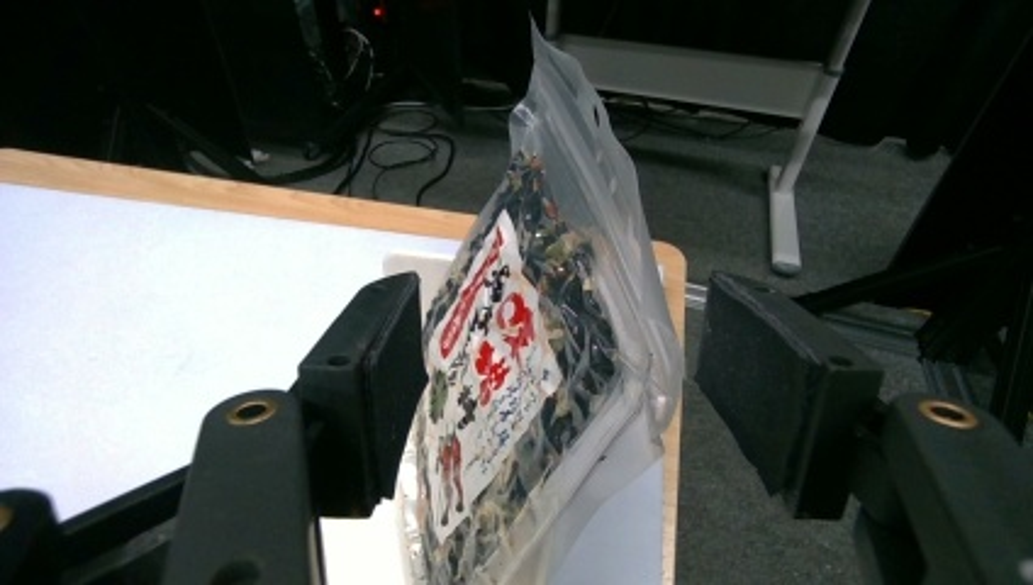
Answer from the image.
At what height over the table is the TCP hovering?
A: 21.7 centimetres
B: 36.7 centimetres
A
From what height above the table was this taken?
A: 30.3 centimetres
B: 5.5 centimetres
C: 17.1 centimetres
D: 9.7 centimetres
A
